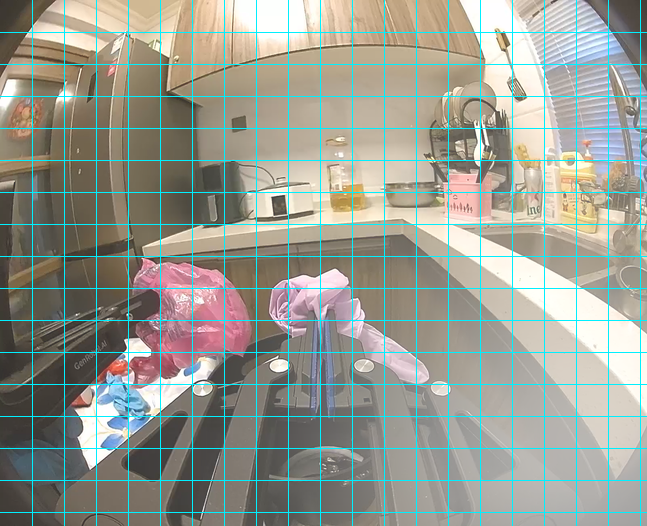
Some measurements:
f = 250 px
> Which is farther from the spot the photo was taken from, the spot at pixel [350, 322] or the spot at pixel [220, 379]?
spot at pixel [220, 379]
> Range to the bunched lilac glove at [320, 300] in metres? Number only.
0.123
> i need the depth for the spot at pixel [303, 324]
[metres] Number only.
0.127
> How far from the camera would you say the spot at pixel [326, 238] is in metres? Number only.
0.741
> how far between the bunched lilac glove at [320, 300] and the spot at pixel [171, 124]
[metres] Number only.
1.290
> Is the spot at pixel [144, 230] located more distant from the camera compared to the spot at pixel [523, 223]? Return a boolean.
true
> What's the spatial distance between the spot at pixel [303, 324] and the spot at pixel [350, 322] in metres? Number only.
0.025
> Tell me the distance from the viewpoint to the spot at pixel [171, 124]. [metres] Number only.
0.926
